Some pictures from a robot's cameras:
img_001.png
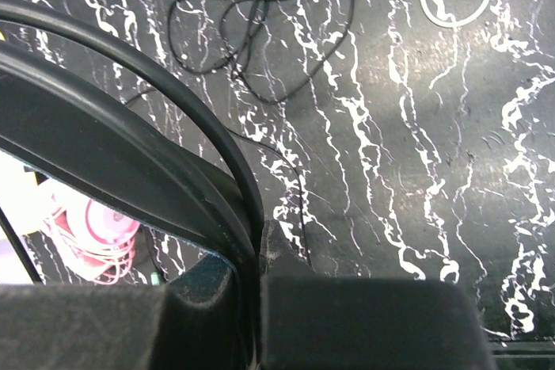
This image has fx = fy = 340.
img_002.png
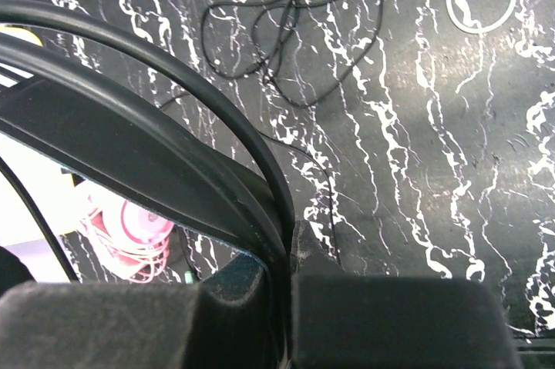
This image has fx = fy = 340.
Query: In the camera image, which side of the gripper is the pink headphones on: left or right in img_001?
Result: left
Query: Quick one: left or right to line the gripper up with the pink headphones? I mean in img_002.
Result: left
